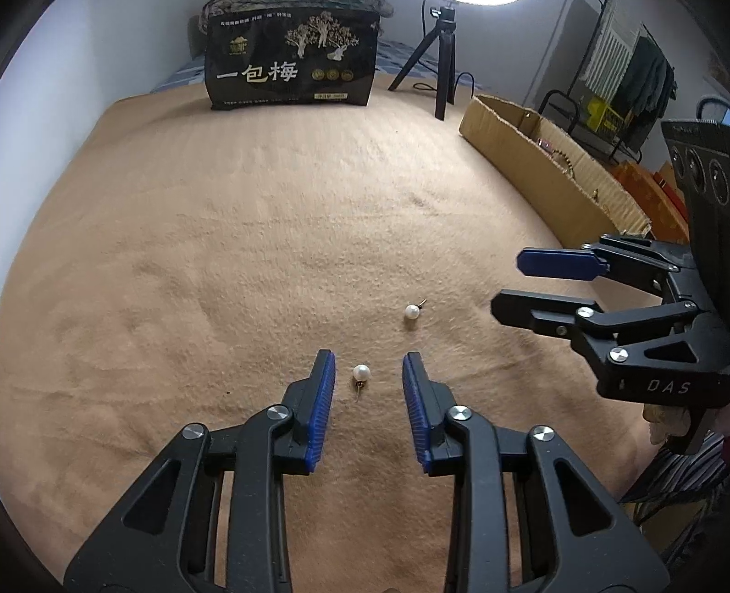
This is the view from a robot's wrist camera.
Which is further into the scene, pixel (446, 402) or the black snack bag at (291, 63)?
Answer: the black snack bag at (291, 63)
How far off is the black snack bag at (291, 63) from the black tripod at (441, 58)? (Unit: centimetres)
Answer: 22.7 centimetres
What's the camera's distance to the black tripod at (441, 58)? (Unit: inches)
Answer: 12.1 inches
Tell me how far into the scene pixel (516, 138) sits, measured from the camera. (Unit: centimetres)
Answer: 23.4 centimetres
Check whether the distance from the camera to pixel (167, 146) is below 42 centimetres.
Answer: yep
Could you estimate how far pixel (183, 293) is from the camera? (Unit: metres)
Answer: 0.148 metres
